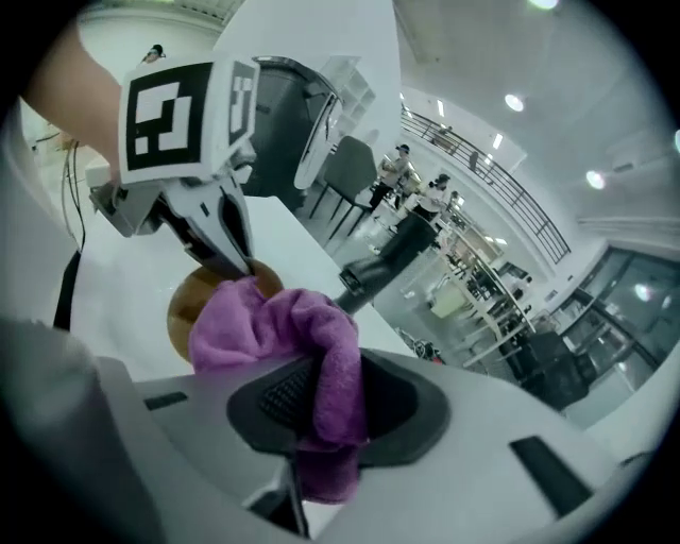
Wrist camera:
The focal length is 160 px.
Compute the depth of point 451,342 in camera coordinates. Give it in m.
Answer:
1.301 meters
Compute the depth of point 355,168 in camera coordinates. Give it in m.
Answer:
0.995 meters
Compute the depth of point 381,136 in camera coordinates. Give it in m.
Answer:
2.748 meters
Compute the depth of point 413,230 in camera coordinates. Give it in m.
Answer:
0.161 meters
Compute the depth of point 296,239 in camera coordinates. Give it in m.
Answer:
0.322 meters
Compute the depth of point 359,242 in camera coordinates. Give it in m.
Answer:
1.702 meters
